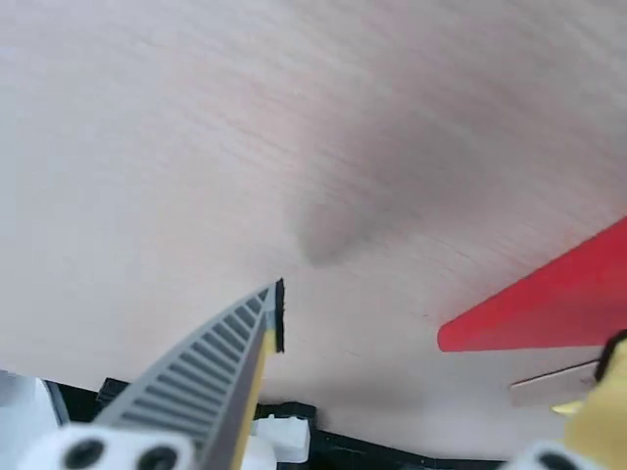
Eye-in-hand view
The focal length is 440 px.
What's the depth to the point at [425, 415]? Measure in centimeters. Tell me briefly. Looks like 23.7 centimeters.
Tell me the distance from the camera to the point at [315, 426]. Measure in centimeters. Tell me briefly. 28.9 centimeters, roughly.
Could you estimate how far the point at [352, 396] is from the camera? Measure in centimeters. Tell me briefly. About 22.9 centimeters from the camera.
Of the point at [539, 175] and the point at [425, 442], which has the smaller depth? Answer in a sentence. The point at [539, 175] is in front.
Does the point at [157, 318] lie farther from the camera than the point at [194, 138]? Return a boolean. true
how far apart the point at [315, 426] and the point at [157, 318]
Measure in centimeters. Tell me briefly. 16.2 centimeters or so.
